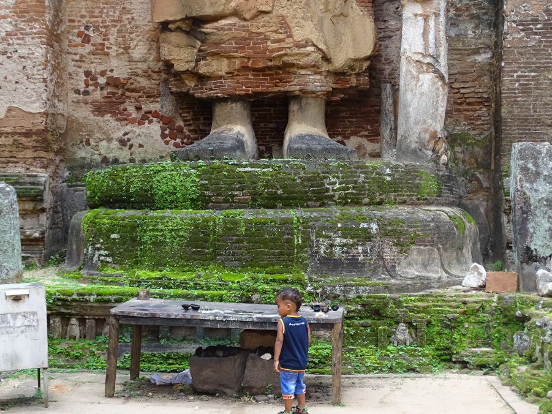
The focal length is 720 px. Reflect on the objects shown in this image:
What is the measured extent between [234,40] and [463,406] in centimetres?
533

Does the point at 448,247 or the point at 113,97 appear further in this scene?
the point at 113,97

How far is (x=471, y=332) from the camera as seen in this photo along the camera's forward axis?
621 centimetres

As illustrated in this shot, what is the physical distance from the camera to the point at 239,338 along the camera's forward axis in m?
5.84

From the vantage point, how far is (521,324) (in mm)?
6108

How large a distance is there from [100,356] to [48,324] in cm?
60

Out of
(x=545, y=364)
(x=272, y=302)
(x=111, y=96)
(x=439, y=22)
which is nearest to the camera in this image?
(x=545, y=364)

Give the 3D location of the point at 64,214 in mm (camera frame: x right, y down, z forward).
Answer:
(-2845, 103, 9629)

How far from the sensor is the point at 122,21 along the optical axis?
9895mm

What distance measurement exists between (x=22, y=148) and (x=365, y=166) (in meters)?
4.57

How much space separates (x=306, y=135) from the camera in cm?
859

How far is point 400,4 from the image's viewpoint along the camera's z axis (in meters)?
9.64

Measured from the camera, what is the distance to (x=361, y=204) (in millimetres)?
7038

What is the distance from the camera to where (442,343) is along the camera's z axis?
6.18m

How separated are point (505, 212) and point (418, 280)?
281cm

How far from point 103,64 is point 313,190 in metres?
4.42

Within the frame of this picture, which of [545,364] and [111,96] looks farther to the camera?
[111,96]

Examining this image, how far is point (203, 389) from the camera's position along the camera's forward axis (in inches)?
211

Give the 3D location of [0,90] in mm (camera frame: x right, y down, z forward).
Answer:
(-3526, -1494, 9115)

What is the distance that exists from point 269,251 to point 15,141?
4.31 meters

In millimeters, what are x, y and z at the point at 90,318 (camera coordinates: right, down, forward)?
(-1650, 992, 6388)

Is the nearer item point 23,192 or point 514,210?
point 514,210

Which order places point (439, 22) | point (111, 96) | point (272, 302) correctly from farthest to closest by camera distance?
1. point (111, 96)
2. point (439, 22)
3. point (272, 302)
